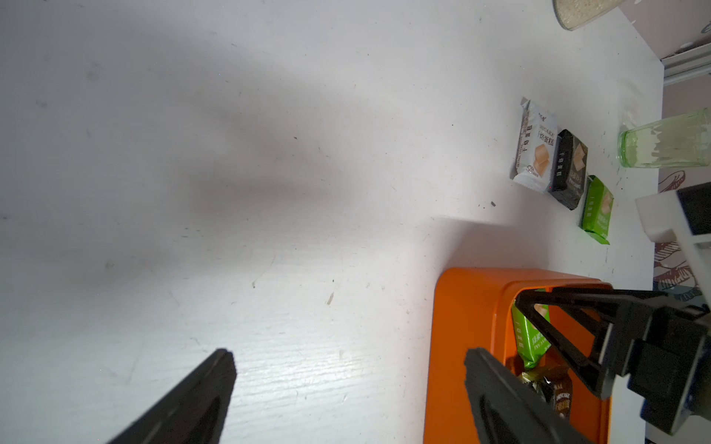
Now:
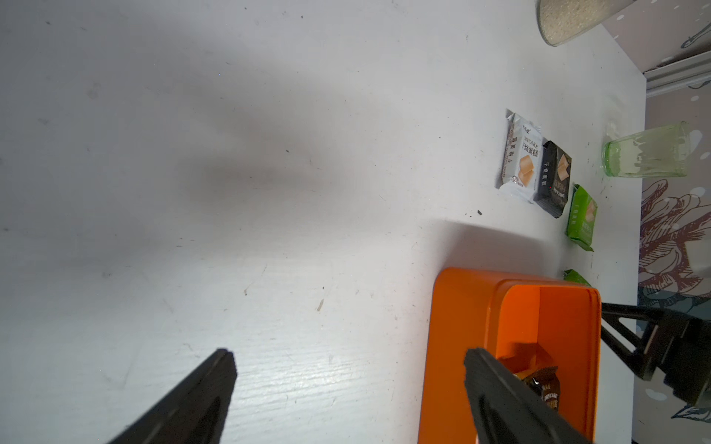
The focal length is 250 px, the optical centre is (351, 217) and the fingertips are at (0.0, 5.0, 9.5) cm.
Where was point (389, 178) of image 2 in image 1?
[400, 167]
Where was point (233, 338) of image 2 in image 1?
[242, 332]
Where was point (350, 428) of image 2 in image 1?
[361, 425]
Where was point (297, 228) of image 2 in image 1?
[306, 219]
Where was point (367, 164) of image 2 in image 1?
[377, 153]
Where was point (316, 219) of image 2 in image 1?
[325, 210]
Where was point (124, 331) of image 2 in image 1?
[129, 325]
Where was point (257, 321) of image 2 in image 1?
[265, 315]
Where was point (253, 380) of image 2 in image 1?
[262, 375]
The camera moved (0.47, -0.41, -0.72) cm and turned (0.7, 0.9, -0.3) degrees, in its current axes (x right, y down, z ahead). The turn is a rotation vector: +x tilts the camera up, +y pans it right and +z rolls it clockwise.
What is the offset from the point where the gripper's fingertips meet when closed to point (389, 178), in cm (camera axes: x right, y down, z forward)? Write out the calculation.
In image 1: (400, 167)
Lens distortion: small
Corrected for the turn = (400, 167) rotated by (-0.7, -0.9, 0.3) degrees = (396, 171)
Disparity in x = 396 - 389 = 7 px, too small to triangulate
Depth ≈ 20.4 cm
Right of the camera ≈ 3.0 cm
Down from the camera ≈ -3.0 cm
From the fingertips = (right, down, depth) - fingertips = (3.0, -3.0, 20.4) - (0.0, 5.0, 9.5) = (3.0, -8.0, 10.9) cm
Between the fingers? no
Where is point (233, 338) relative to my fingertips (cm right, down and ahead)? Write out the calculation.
In image 1: (242, 332)
Lens distortion: small
Corrected for the turn = (242, 332) rotated by (-0.7, -0.9, 0.3) degrees = (236, 336)
Disparity in x = 236 - 233 = 3 px, too small to triangulate
Depth ≈ 14.9 cm
Right of the camera ≈ -7.1 cm
Down from the camera ≈ 6.8 cm
From the fingertips = (right, down, depth) - fingertips = (-7.1, 6.8, 14.9) - (0.0, 5.0, 9.5) = (-7.1, 1.8, 5.4) cm
Between the fingers? no
